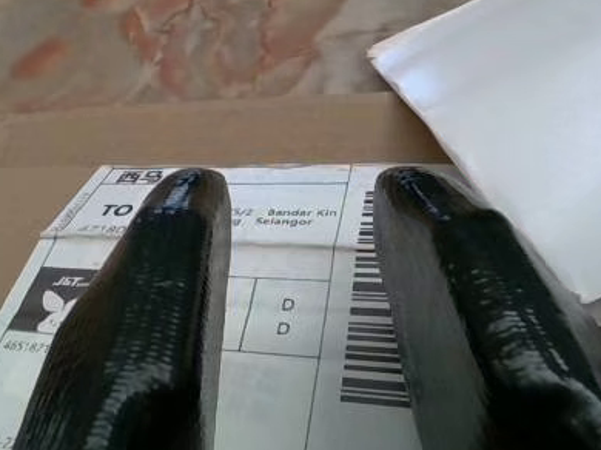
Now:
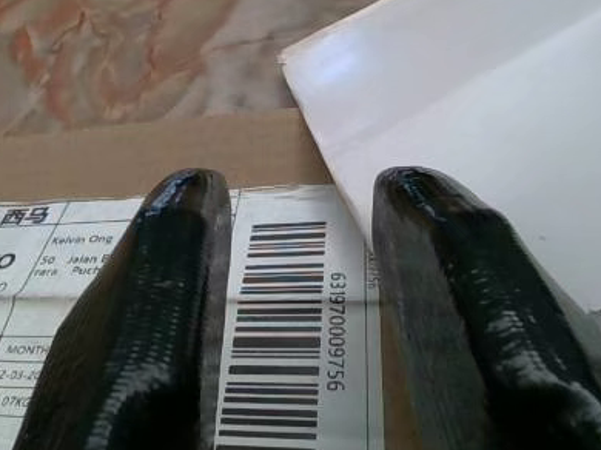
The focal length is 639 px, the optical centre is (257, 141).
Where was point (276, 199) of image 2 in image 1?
hidden
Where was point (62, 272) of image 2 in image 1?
hidden
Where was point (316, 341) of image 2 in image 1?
hidden
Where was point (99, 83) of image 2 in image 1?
[213, 64]
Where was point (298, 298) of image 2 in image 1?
hidden
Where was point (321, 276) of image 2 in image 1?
hidden
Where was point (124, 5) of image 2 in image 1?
out of view
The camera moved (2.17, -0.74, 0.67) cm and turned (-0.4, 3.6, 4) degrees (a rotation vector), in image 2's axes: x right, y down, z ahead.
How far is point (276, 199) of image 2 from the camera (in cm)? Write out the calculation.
Match in image 1: hidden, so can't triangulate
Depth ≈ 14.4 cm
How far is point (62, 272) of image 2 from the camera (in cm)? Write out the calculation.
Match in image 1: hidden, so can't triangulate
Depth ≈ 14.1 cm
